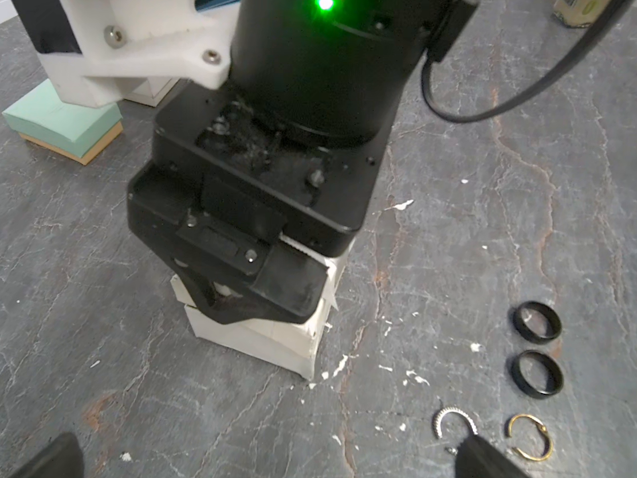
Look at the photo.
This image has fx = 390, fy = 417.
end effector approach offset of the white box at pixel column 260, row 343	0.093 metres
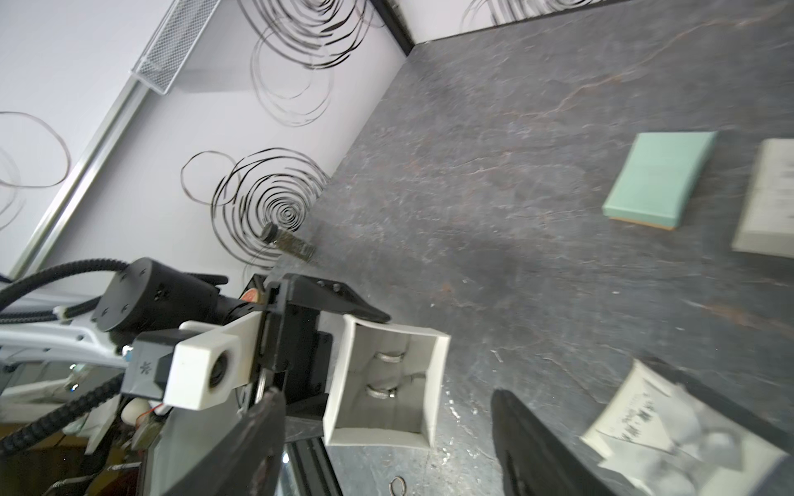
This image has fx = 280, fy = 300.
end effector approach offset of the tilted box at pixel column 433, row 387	0.068 metres
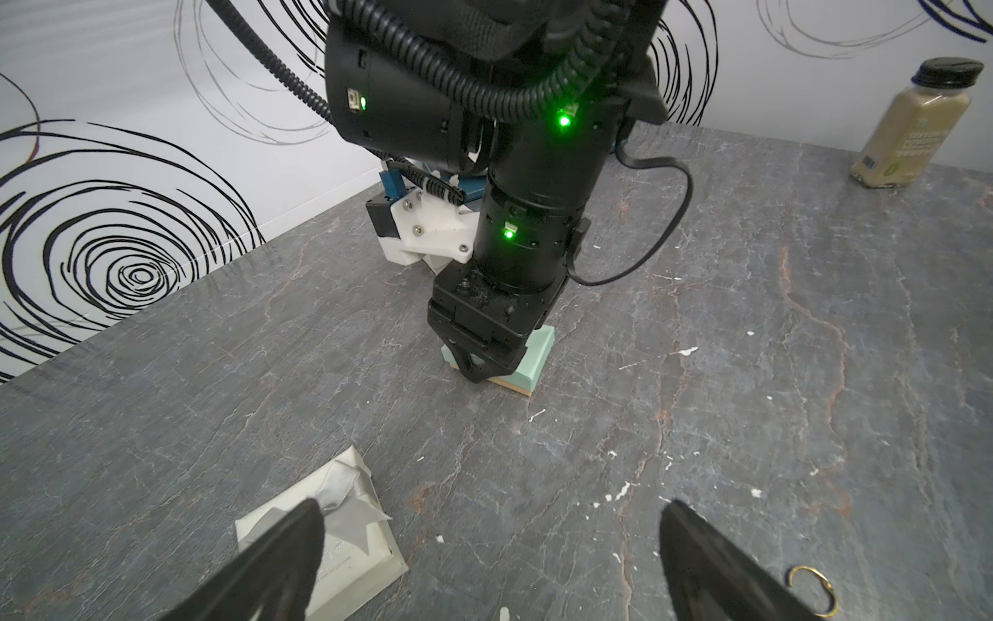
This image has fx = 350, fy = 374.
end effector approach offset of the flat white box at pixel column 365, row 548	0.050 metres
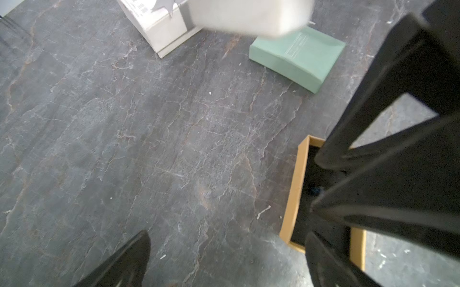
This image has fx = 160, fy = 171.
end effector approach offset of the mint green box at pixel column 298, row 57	0.114 metres
